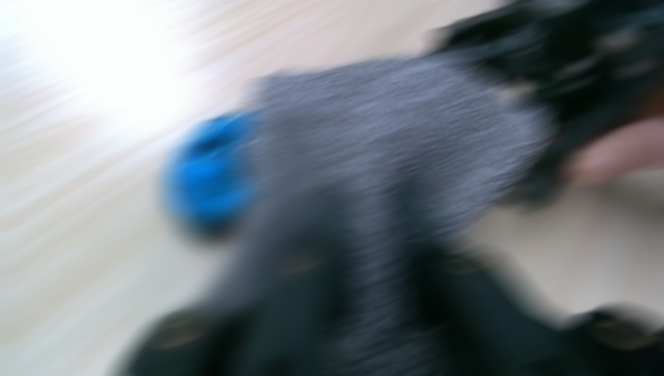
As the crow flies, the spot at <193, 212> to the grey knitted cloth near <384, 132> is 11.3 cm.
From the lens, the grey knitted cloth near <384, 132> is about 9.5 cm away.
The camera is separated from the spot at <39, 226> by 17.2 cm.
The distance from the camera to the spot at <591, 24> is 13.4 cm.
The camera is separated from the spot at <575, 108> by 16.0 cm.
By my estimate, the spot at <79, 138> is 20.2 cm from the camera.
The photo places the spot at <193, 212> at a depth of 16.6 cm.
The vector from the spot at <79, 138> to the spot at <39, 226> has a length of 5.7 cm.
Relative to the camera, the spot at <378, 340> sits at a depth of 7.4 cm.
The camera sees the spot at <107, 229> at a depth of 17.6 cm.
